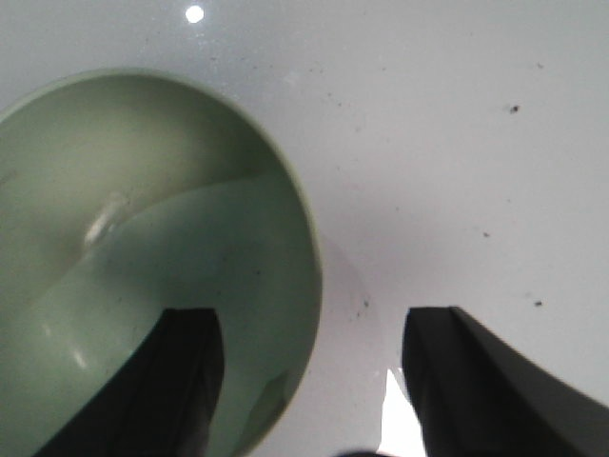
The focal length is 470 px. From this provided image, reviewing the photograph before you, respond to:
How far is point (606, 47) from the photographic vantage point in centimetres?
20.5

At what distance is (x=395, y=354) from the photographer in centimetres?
19.9

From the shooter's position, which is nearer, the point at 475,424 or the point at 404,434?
the point at 475,424

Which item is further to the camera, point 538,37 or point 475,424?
point 538,37

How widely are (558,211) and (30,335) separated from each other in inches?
8.96

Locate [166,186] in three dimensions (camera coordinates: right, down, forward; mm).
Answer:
(-59, -14, 208)

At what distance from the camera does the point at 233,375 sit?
19.8cm

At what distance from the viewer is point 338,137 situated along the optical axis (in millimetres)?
209

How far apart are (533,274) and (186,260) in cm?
14.8

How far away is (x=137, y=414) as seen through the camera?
0.079m

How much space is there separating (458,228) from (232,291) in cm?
10.1

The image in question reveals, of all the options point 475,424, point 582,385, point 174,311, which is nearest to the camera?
point 475,424

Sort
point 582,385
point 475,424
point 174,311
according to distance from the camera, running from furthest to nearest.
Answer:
1. point 582,385
2. point 174,311
3. point 475,424

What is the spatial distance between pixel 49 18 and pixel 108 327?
5.81 inches

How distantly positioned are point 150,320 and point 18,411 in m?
0.060

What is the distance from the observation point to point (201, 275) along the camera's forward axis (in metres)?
0.206

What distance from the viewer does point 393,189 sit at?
205mm

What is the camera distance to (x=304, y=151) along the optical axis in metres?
0.209

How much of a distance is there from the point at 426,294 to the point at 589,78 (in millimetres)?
117

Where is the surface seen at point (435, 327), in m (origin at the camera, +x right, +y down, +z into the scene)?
(0.029, 0.024, 0.103)

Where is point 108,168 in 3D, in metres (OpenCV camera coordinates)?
(-0.081, -0.020, 0.197)

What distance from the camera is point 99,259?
210 millimetres

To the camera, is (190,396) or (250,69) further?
(250,69)
